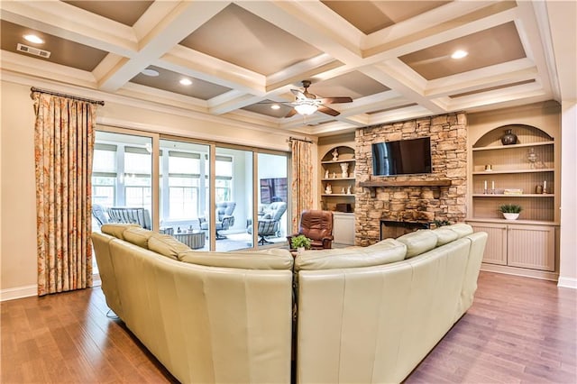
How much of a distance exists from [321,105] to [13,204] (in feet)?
13.7

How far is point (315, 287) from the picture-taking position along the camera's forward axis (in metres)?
1.70

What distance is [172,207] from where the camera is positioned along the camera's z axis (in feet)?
18.2

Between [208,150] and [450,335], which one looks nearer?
[450,335]

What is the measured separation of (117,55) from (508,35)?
4363 millimetres

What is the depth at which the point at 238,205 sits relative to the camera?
6.62m

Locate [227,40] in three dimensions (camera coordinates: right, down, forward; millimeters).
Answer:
(-669, -1670, 3348)

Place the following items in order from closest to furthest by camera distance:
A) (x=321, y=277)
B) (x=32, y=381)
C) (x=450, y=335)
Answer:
1. (x=321, y=277)
2. (x=32, y=381)
3. (x=450, y=335)

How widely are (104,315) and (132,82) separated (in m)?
3.31

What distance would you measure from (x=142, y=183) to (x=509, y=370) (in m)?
5.16

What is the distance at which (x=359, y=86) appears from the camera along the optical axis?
188 inches

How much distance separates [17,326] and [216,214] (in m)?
3.38

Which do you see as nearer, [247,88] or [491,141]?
[247,88]

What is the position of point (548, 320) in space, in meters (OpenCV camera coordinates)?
(2.74, 1.35, 3.21)

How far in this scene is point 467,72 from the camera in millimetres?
4238

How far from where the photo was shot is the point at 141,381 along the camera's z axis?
7.14 feet

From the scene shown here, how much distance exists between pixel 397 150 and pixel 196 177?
13.4ft

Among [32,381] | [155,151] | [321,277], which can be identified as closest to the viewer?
[321,277]

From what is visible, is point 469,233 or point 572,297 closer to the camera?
point 469,233

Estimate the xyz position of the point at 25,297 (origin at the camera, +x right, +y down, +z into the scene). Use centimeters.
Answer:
(-337, 135, 390)

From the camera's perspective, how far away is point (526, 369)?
7.63 ft

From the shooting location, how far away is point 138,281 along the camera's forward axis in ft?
7.73

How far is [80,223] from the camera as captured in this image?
424 centimetres
